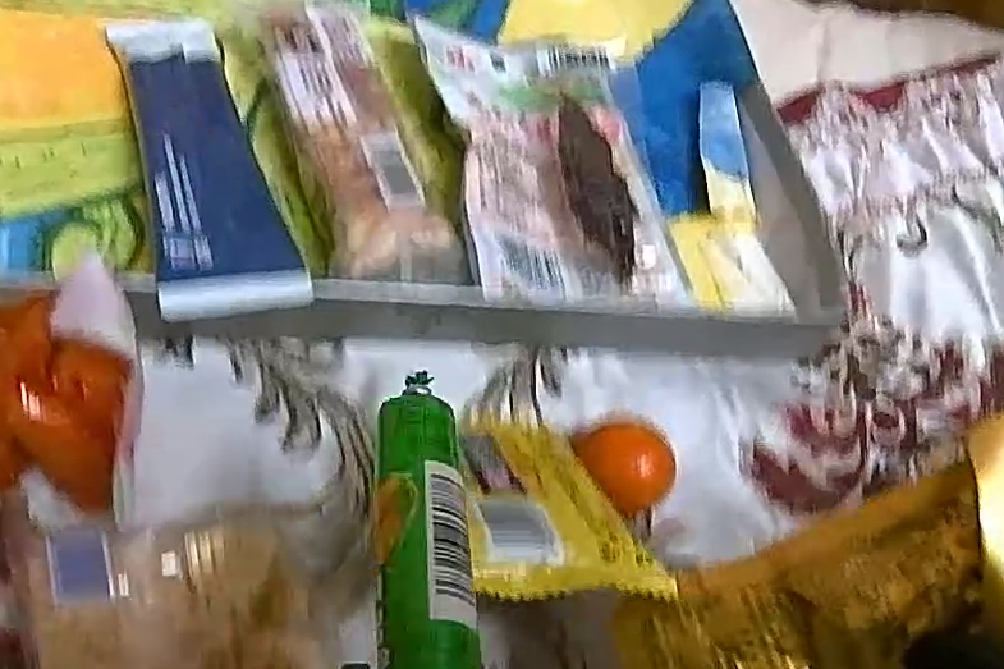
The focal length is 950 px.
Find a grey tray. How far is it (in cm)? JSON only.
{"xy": [507, 326], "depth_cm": 30.6}
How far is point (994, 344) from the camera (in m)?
0.356
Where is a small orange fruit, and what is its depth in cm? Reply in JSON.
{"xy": [628, 461], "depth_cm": 28.6}
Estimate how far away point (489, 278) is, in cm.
30.7
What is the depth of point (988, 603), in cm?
16.4
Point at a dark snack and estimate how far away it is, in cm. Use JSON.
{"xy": [558, 179], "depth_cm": 35.0}
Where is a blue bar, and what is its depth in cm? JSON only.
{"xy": [206, 179], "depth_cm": 28.2}
